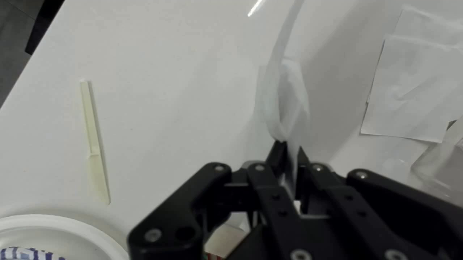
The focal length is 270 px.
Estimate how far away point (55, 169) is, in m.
0.30
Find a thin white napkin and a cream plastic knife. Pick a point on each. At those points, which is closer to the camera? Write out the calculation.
Thin white napkin: pixel (285, 94), depth ~ 16.2 cm
Cream plastic knife: pixel (93, 144), depth ~ 30.2 cm
Comparison: 16.2 < 30.2
Answer: thin white napkin
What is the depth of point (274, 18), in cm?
29.6
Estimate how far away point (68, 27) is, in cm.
26.9
